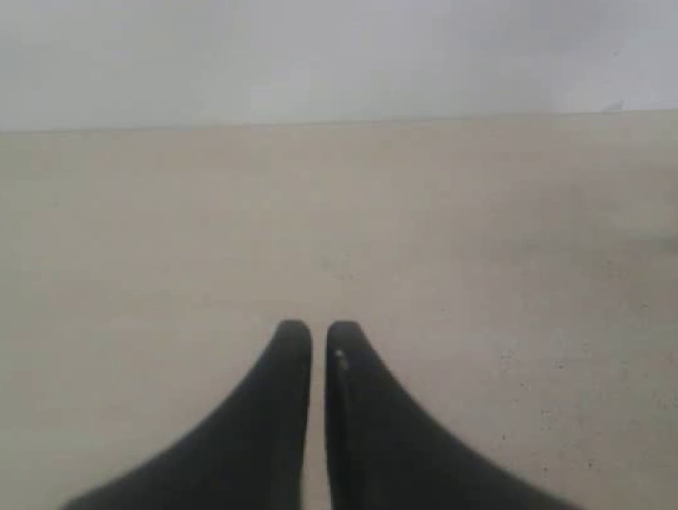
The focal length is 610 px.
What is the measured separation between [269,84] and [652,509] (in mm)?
506

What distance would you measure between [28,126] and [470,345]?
20.97 inches

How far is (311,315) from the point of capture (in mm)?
392

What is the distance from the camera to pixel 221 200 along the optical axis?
523mm

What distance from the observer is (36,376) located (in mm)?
352

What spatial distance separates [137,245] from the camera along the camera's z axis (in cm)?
46.5

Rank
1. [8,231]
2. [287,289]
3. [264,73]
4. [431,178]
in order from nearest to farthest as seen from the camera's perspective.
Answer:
[287,289]
[8,231]
[431,178]
[264,73]

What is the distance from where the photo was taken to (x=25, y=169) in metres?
0.576

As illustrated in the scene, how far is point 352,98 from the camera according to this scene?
25.92 inches

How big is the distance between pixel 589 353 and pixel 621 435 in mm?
55

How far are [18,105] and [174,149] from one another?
0.582ft

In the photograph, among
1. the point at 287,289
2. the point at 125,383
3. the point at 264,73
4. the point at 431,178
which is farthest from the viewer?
the point at 264,73

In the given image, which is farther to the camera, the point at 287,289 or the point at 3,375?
the point at 287,289

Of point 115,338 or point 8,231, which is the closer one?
point 115,338

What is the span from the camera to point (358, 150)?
607mm

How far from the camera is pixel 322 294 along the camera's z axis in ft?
1.346

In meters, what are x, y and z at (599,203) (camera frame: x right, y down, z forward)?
(0.215, -0.043, 0.513)

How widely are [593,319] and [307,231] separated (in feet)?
0.693

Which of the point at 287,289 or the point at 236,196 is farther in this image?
the point at 236,196

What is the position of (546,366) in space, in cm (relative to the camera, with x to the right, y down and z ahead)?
(11.6, 6.2, 35.3)

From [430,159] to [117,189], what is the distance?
29.0 centimetres

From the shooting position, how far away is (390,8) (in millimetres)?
600

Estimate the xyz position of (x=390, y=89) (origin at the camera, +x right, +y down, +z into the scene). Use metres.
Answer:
(0.055, -0.178, 0.655)
